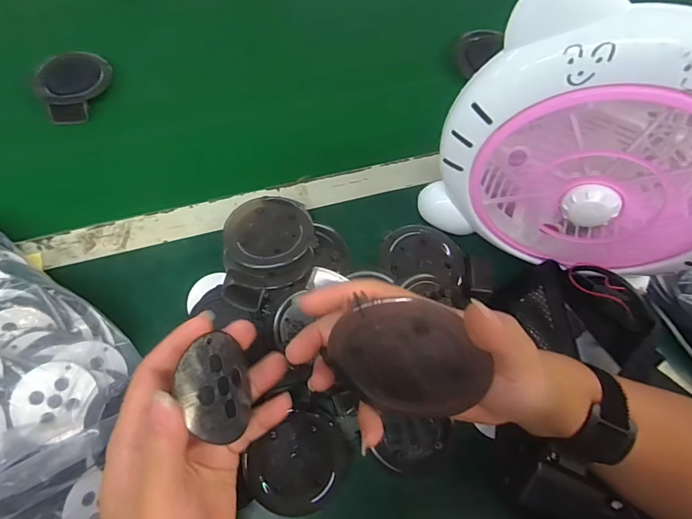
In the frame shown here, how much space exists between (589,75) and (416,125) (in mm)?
357

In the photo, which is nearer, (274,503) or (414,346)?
(414,346)

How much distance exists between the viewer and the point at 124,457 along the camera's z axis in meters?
0.223

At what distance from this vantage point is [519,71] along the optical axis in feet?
1.063

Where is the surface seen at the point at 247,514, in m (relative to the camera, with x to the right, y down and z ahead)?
(-0.086, 0.220, 0.363)

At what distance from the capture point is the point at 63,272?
15.55 inches

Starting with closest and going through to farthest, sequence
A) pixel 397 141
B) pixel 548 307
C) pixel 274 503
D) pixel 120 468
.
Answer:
pixel 120 468
pixel 274 503
pixel 548 307
pixel 397 141

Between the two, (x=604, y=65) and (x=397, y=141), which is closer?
(x=604, y=65)

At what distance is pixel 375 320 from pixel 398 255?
21.6 cm

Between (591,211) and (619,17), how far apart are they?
135 millimetres

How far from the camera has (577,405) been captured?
289 millimetres

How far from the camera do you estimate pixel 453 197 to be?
0.437 meters

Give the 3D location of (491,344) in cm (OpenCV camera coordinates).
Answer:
(6.8, 4.0, 20.8)

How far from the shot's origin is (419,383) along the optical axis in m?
0.258

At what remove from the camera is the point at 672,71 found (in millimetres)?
286

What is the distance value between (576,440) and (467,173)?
8.93 inches

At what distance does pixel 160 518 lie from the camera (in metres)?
0.206

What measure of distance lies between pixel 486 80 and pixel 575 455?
0.280m

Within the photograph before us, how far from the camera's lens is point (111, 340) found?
36.4 cm

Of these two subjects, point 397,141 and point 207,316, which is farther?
point 397,141

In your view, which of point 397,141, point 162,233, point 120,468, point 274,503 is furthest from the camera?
point 397,141

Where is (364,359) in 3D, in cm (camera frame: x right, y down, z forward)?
(1.0, 5.9, 25.4)

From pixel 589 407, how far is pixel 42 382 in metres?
0.405
